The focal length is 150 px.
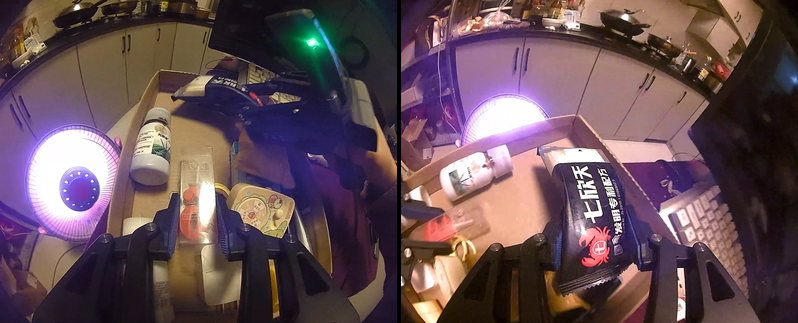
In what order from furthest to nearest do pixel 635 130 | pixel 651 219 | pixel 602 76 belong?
pixel 635 130 → pixel 602 76 → pixel 651 219

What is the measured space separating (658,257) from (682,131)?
1.68 metres

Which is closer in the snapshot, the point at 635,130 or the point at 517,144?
the point at 517,144

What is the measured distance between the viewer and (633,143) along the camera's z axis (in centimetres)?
140.7

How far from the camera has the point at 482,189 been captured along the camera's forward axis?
0.13m

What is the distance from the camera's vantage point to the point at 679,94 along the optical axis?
1001 millimetres

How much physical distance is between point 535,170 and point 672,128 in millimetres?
1541

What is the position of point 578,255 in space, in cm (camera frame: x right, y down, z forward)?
(-1.1, 5.1, 7.9)

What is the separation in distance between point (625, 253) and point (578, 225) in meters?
0.04

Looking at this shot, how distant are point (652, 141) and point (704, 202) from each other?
4.764ft

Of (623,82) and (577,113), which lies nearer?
(623,82)

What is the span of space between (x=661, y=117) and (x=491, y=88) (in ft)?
4.23

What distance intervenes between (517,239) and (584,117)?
999 mm

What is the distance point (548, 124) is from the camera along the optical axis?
167mm

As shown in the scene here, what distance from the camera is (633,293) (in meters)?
0.11

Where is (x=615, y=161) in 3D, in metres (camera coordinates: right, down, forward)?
(0.019, -0.008, 0.166)

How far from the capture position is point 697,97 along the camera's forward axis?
3.488 ft

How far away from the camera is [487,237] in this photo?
106 millimetres

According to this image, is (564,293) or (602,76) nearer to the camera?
(564,293)

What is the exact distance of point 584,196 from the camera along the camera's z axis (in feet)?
0.32

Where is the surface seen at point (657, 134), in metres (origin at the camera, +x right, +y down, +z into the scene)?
(0.591, -0.341, 1.413)

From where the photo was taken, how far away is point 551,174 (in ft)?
0.39

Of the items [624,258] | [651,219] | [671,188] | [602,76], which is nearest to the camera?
[624,258]
